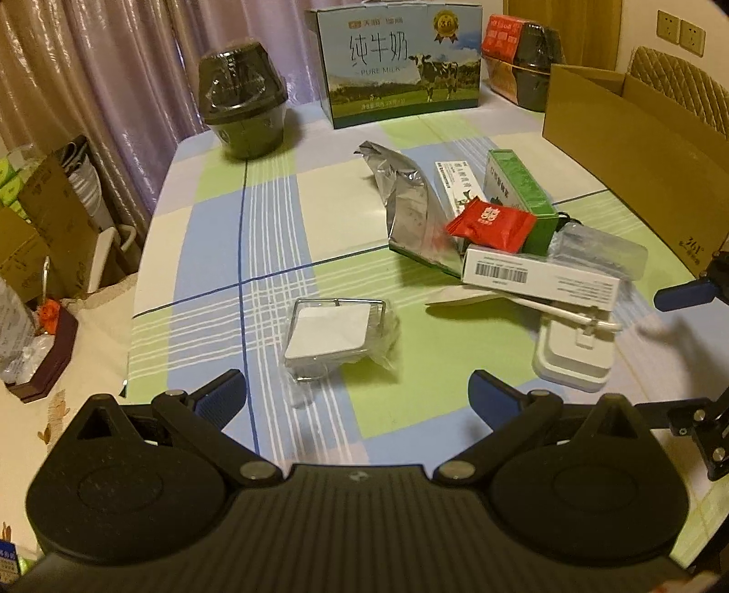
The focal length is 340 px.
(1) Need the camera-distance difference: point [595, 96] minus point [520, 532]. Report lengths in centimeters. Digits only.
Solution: 26.4
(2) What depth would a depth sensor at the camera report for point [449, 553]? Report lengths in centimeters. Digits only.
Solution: 3.9
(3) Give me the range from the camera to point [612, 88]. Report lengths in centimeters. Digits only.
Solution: 38.4
